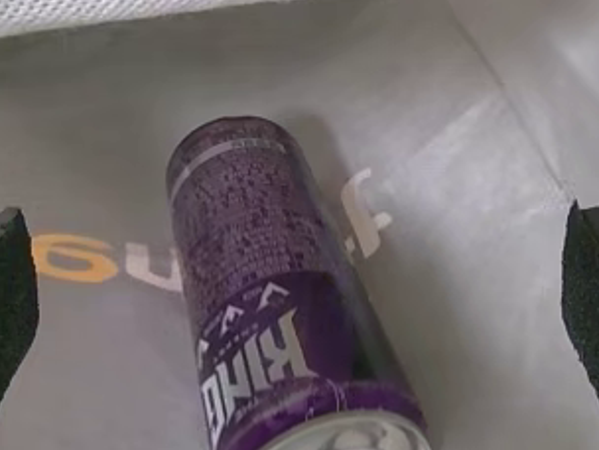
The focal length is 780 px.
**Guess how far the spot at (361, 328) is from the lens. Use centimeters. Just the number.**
24

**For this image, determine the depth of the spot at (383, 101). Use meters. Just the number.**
0.37

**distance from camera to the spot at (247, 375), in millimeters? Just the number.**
224

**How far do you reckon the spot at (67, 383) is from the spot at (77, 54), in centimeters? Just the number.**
20

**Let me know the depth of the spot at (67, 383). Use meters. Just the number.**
0.28

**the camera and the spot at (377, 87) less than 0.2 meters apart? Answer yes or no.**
No.

